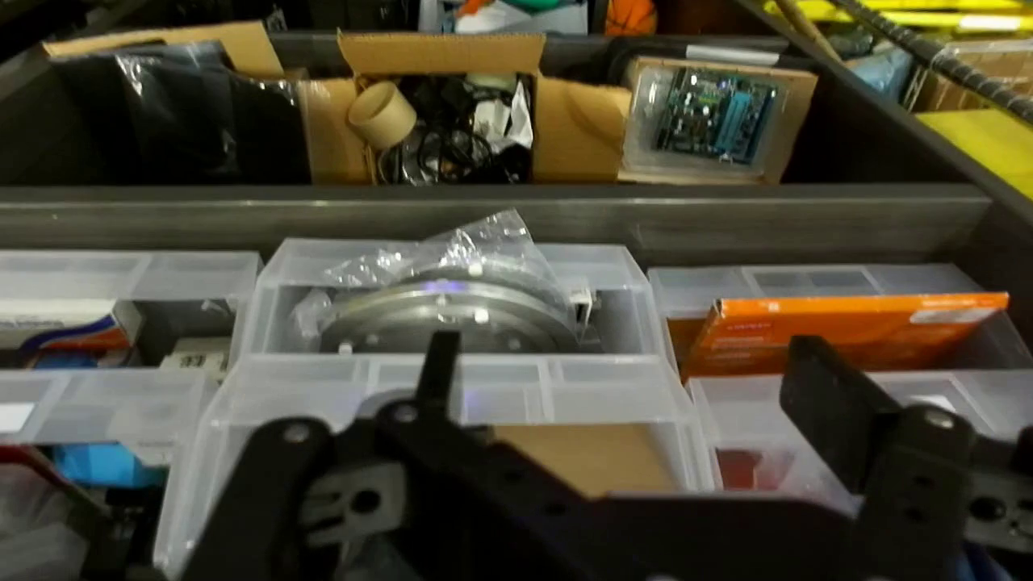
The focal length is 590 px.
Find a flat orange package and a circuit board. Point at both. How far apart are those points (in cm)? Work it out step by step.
Flat orange package: pixel (879, 321), depth ≈ 45.0 cm
Circuit board: pixel (718, 113), depth ≈ 69.8 cm
Difference in the image plane ≈ 23.6 cm
Depth difference = 69.8 - 45.0 = 24.8 cm
Straight-line distance = √(difference in the image plane² + depth difference²) = √(23.6² + 24.8²) = 34.2 cm
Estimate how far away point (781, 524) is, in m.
0.089
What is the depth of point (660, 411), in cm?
34.2
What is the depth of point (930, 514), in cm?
8.3
